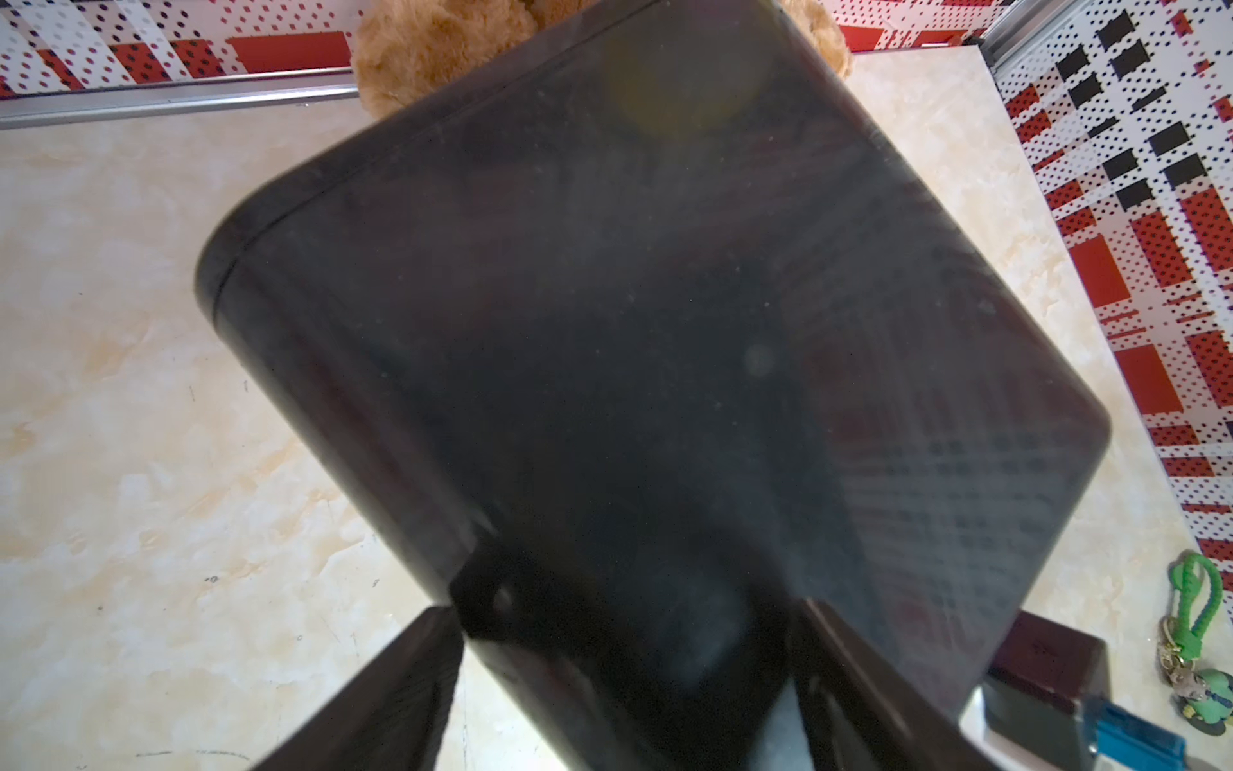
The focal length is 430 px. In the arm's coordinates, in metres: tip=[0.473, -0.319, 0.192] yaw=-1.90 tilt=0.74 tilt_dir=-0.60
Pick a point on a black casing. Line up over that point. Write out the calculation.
Black casing: at (634, 333)
Spot straight below the gripper: (621, 625)
Gap right in the image ≈ 0.003 m
Gap up in the image ≈ 0.062 m
Image right, in the arm's axes = (cos(yaw), sin(yaw)) = (cos(-1.90), sin(-1.90)) = (-0.323, -0.946)
Image up, in the arm's axes = (-sin(yaw), cos(yaw)) = (0.946, -0.323)
Move = gap right × image right + gap up × image up = 0.003 × (-0.323, -0.946) + 0.062 × (0.946, -0.323) = (0.058, -0.023) m
Target = tip + move = (0.473, -0.319) + (0.058, -0.023) = (0.531, -0.342) m
Length of the move = √(0.058² + (-0.023)²) = 0.062 m
Already lined up (within 0.02 m)? 0.062 ≥ 0.02, so no
